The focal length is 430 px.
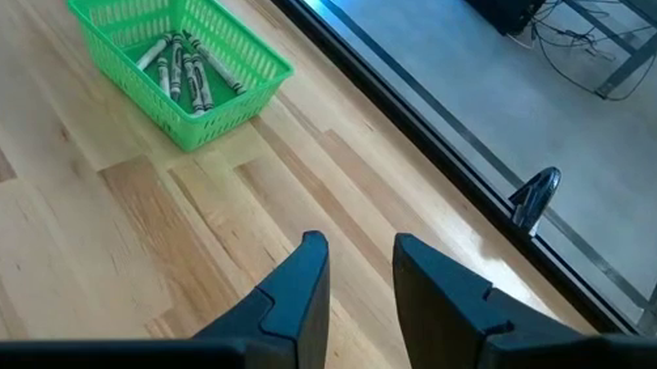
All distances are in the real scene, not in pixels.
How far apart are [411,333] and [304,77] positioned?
39.0cm

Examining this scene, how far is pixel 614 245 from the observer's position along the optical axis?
6.089 feet

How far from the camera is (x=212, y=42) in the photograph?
405mm

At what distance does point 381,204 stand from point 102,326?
0.769 ft

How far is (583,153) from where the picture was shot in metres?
2.200

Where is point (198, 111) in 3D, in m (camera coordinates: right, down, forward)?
(-0.113, -0.063, 0.369)

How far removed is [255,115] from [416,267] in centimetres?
32.9

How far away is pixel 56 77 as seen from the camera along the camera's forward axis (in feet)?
1.133

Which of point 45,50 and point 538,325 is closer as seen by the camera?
point 538,325

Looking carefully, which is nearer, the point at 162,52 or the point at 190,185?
the point at 190,185

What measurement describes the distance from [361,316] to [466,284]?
253mm

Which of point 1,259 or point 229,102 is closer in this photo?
point 1,259

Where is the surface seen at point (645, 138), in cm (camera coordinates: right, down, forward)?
(190.0, -27.8, 252.2)

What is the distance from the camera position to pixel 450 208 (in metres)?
0.410

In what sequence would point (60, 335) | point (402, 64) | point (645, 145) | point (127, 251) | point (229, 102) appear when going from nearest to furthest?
point (60, 335)
point (127, 251)
point (229, 102)
point (402, 64)
point (645, 145)

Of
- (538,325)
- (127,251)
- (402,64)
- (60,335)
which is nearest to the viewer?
(538,325)

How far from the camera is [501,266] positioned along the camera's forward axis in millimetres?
389

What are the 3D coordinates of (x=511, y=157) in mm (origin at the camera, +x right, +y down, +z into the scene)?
(847, -125, 1967)

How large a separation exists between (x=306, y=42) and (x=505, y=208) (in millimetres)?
281

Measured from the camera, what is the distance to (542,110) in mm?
2302

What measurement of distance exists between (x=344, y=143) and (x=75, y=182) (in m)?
0.230

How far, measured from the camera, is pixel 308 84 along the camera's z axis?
445mm

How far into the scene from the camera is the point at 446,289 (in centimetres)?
7.3
